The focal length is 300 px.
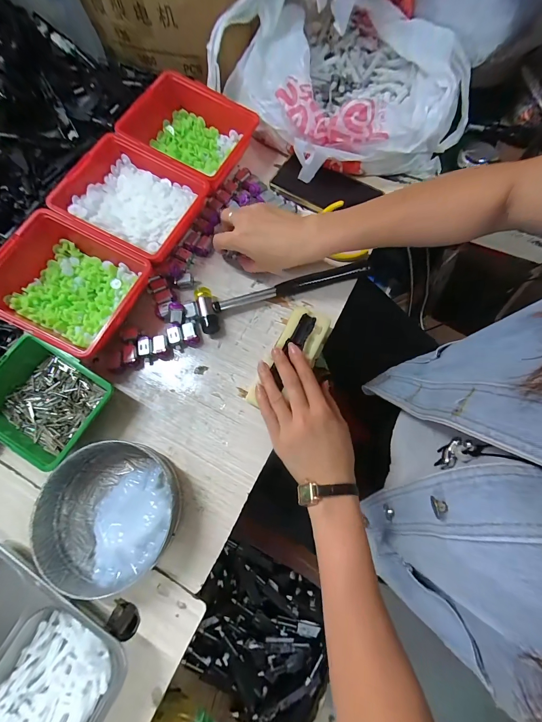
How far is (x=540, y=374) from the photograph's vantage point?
18.3 cm

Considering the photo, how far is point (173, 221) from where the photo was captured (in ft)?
1.339

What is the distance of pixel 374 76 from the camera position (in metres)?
0.484

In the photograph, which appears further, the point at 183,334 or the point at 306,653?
the point at 306,653

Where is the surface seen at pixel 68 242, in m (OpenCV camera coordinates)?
(-0.276, -0.161, 0.402)

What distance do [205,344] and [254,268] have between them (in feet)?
0.446

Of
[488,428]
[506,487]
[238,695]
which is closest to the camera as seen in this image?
[506,487]

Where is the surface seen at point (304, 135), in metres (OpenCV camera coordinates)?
(0.047, -0.319, 0.417)

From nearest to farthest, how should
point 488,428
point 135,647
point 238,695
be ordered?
point 488,428 → point 135,647 → point 238,695

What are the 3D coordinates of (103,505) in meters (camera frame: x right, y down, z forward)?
(-0.185, 0.160, 0.325)

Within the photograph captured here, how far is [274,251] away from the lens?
35.0 centimetres

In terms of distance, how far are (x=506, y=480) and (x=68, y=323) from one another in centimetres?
46.1

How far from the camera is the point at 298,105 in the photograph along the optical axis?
0.415 metres

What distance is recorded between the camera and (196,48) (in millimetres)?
494

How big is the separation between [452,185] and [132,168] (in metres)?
0.418

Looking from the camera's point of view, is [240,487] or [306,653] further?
[306,653]

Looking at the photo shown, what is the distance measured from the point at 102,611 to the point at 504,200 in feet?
1.905

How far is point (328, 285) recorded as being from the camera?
15.91 inches

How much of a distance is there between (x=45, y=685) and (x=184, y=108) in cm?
74.6

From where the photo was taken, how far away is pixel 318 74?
0.525 meters

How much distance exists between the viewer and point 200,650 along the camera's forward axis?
1.827 ft

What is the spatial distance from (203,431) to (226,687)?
1.819 ft

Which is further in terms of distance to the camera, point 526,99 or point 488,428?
point 526,99
